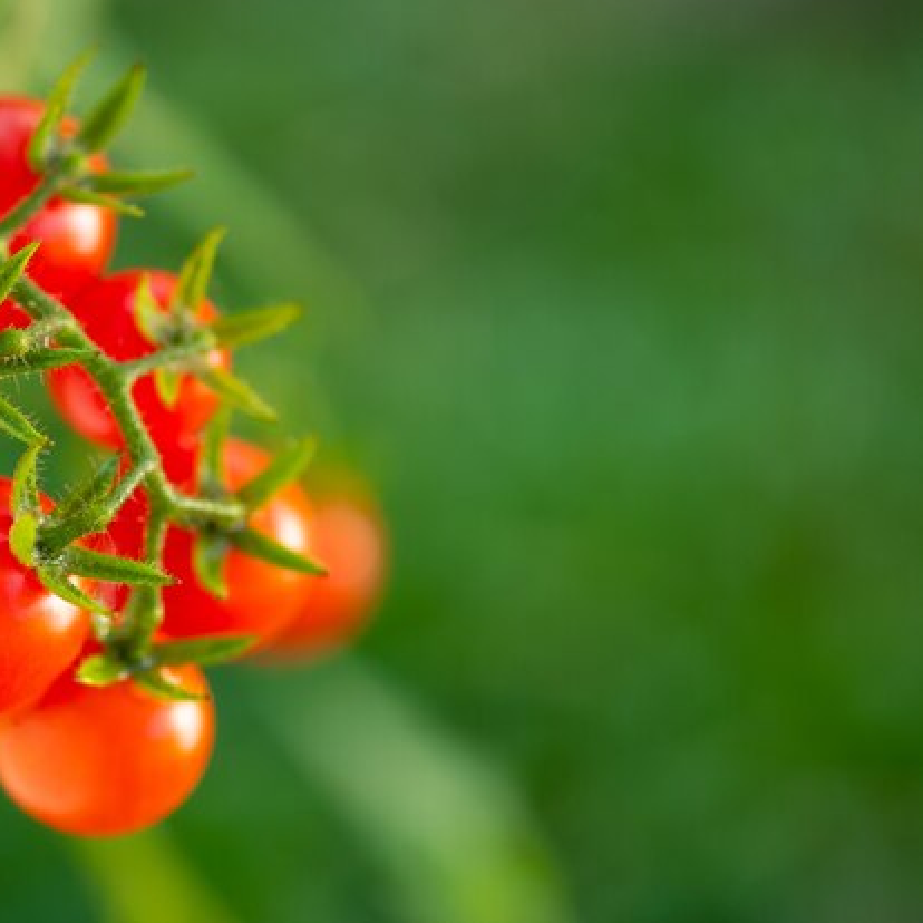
Operator: is the tomato calyx at (65, 533) further away than 51 cm from cam
Reply YES or NO.
Robot: NO
Operator: Can you measure pixel (65, 774) to the tomato calyx at (65, 533) in centimeters? Reply in plain English.
Robot: The actual distance between pixel (65, 774) and the tomato calyx at (65, 533) is close to 3.9 cm.
Operator: How far from the camera would you say the green sepal at (54, 112) is in centimeters? Reply in plain English.
Robot: From where the picture was taken, the green sepal at (54, 112) is about 28.8 cm away.
Operator: From this vantage point, how far off is pixel (65, 774) in centimeters? Reply in plain English.
Robot: The range from the camera to pixel (65, 774) is 29.8 cm.
Operator: Camera distance of pixel (190, 736) in centimeters? Reply in plain English.
Robot: From where the picture was taken, pixel (190, 736) is about 30.4 cm away.
Operator: Let me check the distance from the green sepal at (54, 112) to pixel (170, 750). [centimeters] Reply in plain English.
Robot: The distance of the green sepal at (54, 112) from pixel (170, 750) is about 7.1 cm.
